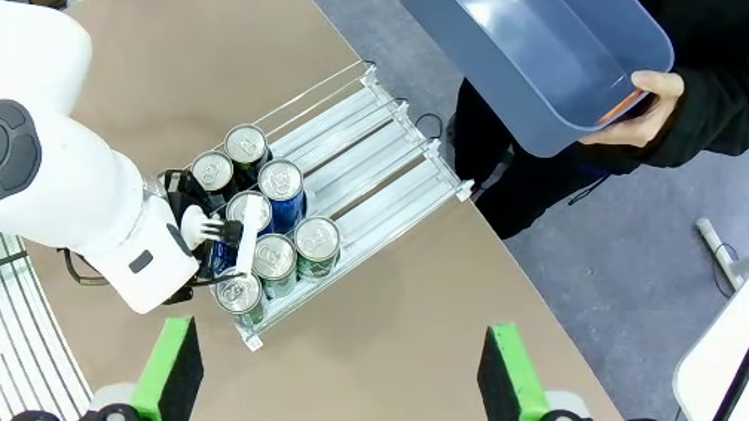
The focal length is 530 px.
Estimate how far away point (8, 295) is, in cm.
80.1
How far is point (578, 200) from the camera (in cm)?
178.5
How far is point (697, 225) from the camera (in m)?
1.73
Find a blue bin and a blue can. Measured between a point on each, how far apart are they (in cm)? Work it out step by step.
Blue bin: at (544, 30), depth ≈ 58.5 cm
Blue can: at (280, 177), depth ≈ 60.5 cm
Gap across the image ≈ 35.9 cm
Depth gap = 60.5 - 58.5 = 2.0 cm
Straight-line distance = √(gap across the image² + depth gap²) = √(35.9² + 2.0²) = 36.0 cm
